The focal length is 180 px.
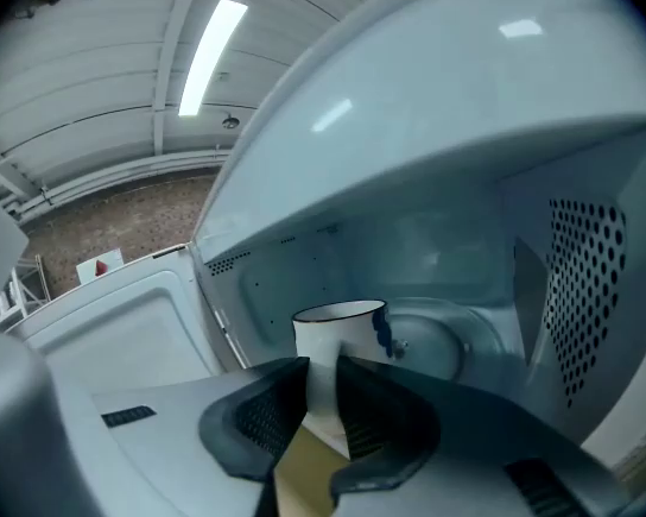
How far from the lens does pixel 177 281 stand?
0.185 metres

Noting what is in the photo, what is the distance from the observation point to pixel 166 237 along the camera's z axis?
6.775 ft

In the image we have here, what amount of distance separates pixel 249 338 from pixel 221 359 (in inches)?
1.98

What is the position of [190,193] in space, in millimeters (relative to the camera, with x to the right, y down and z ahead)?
(-2018, -1025, 2325)

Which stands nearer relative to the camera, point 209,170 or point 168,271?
point 168,271

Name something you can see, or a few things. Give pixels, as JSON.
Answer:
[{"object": "open door", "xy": [125, 325]}, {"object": "white cup", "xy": [340, 325]}, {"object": "glass turntable", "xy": [432, 344]}]

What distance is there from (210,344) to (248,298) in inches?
3.22

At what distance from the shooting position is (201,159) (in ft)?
7.135

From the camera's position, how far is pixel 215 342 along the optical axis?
20.6 cm

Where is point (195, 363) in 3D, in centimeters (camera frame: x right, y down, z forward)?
(-17.4, 13.9, 19.0)

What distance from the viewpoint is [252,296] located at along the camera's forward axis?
0.816ft

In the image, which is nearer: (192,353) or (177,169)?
(192,353)

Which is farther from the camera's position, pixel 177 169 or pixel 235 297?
pixel 177 169

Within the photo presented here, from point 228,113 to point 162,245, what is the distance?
2038 millimetres

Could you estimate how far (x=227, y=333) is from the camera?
214 mm

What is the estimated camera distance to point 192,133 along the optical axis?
1.986m

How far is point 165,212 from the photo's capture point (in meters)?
2.066

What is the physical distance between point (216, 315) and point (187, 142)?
10.605ft
